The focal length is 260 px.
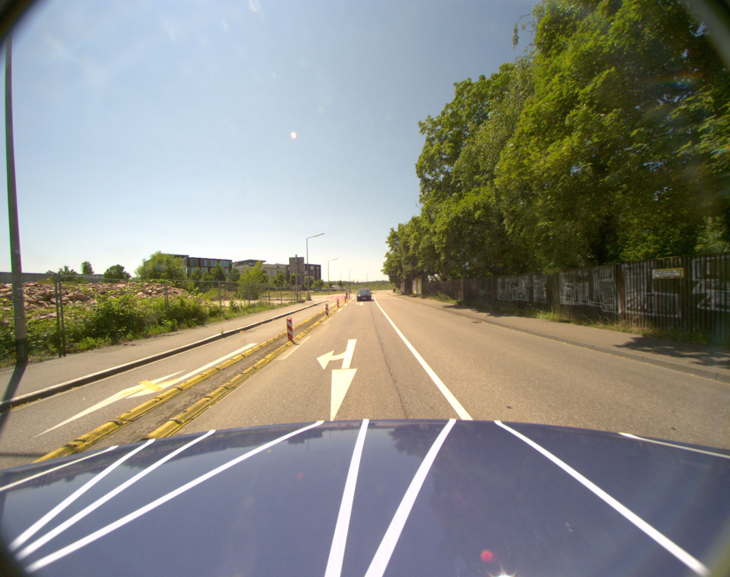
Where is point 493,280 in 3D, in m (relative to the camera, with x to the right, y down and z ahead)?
(7.74, -0.66, 15.67)

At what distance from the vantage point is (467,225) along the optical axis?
1472cm

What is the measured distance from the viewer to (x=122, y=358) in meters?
6.59

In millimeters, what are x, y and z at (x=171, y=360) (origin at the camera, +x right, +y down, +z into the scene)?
(-5126, 1818, 6734)

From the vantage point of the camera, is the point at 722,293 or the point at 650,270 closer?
the point at 722,293

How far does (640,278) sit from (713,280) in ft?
4.60

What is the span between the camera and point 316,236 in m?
34.0

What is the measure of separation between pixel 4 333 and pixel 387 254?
39.4 meters

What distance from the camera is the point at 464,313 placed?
14.4 metres

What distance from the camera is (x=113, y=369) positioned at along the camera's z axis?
5731 mm

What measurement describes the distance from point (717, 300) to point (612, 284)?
2.31 m

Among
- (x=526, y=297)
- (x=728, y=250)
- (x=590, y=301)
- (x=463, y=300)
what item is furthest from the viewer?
(x=463, y=300)

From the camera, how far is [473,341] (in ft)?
25.7

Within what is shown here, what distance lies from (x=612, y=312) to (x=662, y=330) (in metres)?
1.33

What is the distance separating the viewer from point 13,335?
585 centimetres

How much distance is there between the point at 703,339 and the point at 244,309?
736 inches

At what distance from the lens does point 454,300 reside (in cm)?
2245

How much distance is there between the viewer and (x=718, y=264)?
5708 mm

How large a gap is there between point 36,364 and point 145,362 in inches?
80.4

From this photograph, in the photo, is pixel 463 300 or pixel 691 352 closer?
pixel 691 352

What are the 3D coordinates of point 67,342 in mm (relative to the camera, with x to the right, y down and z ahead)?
(-8000, 1370, 6851)

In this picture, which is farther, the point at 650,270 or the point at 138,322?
the point at 138,322

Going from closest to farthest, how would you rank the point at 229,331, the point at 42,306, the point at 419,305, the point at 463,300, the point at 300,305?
the point at 229,331
the point at 42,306
the point at 463,300
the point at 419,305
the point at 300,305
